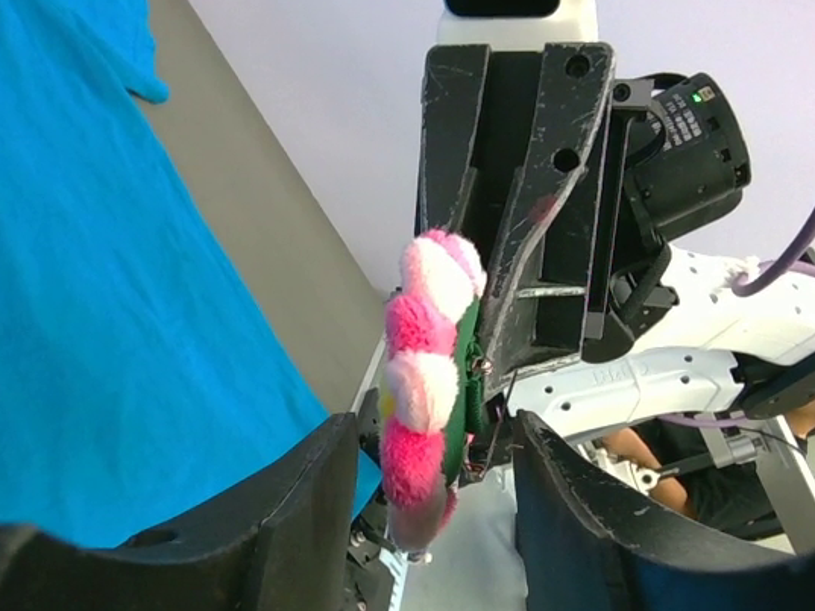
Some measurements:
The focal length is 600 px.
**To keep the part of the garment @ (58,256) in the shot while discarding one half, left or right, which half goes?**
right

**Scanning the photo from its right edge to its left, does the centre come before or after the garment @ (58,256)?**
before

